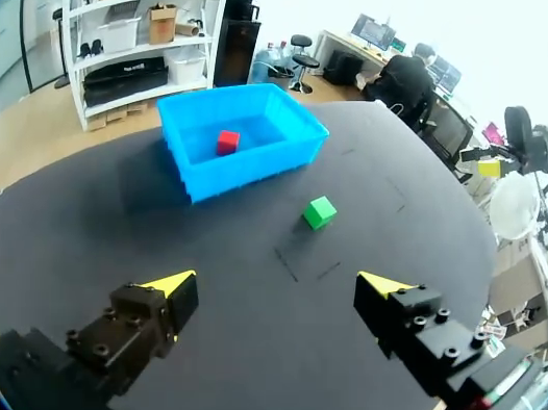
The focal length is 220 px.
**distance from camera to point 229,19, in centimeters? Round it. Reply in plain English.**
From the lens, point 229,19 is about 131 cm away.

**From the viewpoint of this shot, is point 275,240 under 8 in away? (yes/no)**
No.

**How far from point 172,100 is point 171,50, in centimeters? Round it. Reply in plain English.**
The straight-line distance between point 171,50 and point 172,100 is 170 cm.

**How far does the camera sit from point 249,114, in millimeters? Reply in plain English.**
The z-distance from the camera to point 249,114 is 406 mm.

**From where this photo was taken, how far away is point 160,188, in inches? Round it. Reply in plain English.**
The depth of point 160,188 is 11 in.

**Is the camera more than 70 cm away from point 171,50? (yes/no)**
Yes.

